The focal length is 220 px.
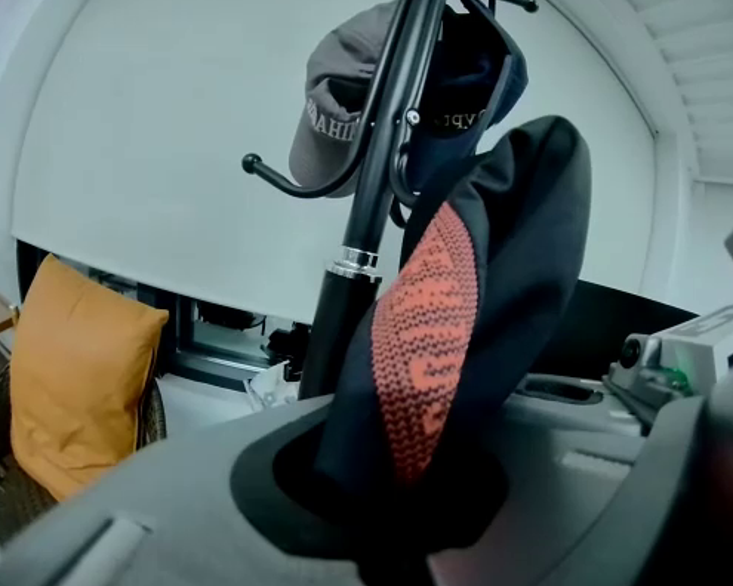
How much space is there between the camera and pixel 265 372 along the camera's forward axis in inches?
24.69

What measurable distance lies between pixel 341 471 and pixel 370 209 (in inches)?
6.56

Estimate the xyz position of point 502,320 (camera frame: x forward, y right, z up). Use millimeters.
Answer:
(72, 48, -10)

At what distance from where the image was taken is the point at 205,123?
39.7 cm

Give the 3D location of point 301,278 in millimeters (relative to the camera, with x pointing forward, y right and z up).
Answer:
(550, -165, 35)

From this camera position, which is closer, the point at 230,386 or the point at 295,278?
the point at 295,278

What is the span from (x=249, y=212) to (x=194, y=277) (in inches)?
8.85

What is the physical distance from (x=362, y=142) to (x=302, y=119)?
12.9 centimetres

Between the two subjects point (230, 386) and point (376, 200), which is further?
point (230, 386)

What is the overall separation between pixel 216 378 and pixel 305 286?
50.8cm

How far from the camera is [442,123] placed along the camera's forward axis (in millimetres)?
202

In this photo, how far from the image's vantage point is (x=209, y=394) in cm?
64.2

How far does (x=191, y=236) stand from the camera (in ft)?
1.524

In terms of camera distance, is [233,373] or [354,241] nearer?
[354,241]

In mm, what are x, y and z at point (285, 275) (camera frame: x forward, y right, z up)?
(539, -204, 42)

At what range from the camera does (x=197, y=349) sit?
755mm

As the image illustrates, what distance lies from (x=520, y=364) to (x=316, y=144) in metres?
0.276

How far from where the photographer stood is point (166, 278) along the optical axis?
18.61 inches

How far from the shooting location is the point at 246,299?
53.3cm

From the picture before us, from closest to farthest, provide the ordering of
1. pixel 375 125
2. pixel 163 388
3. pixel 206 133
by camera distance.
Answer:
1. pixel 375 125
2. pixel 206 133
3. pixel 163 388

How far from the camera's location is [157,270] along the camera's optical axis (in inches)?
18.17

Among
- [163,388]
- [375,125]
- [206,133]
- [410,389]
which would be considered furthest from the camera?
[163,388]
